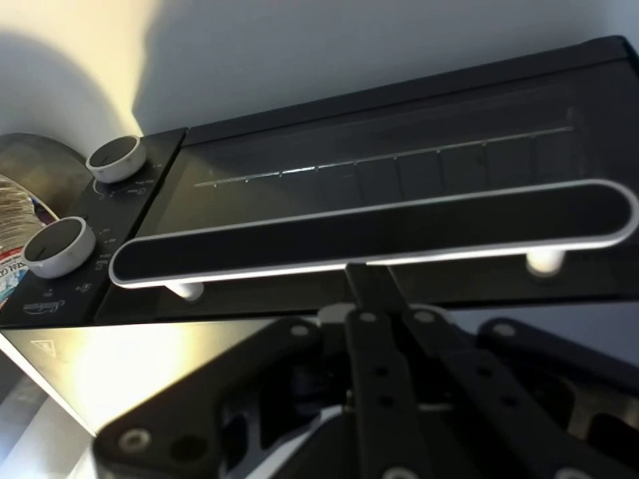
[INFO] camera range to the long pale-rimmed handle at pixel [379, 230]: 7 in
